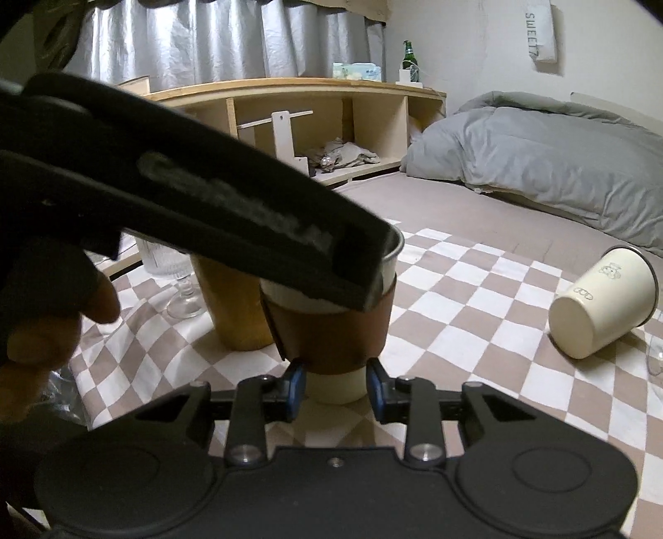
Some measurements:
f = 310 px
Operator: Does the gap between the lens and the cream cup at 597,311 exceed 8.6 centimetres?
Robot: yes
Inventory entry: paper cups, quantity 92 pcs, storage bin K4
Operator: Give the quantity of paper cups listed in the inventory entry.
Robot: 92 pcs
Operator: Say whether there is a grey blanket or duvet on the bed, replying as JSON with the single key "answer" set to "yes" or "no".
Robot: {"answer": "yes"}
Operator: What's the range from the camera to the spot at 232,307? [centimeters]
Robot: Its depth is about 22.0 centimetres.
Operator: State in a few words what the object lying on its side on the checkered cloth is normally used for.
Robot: Holding drinks
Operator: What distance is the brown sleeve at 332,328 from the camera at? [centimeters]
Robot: Approximately 12.8 centimetres.
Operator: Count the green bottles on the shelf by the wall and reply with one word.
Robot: One
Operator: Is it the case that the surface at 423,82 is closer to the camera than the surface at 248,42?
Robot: no
